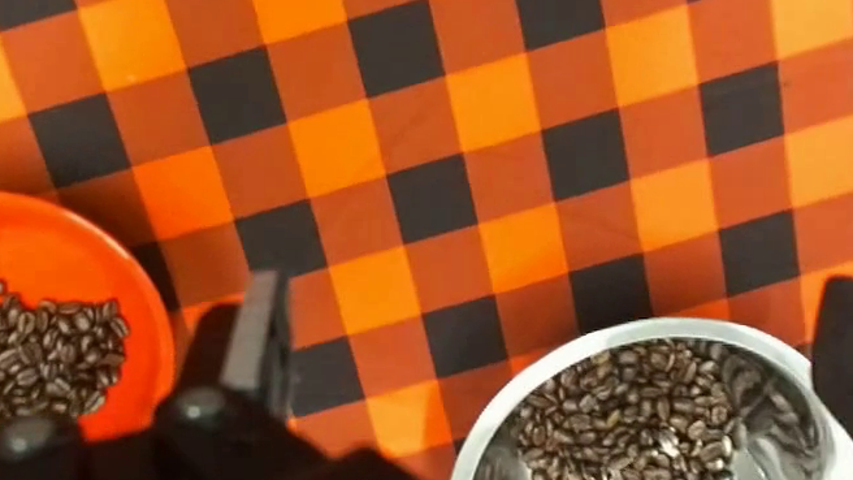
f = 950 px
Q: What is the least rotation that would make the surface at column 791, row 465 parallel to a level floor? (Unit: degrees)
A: About 62°
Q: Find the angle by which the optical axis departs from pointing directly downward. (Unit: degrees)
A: About 22°
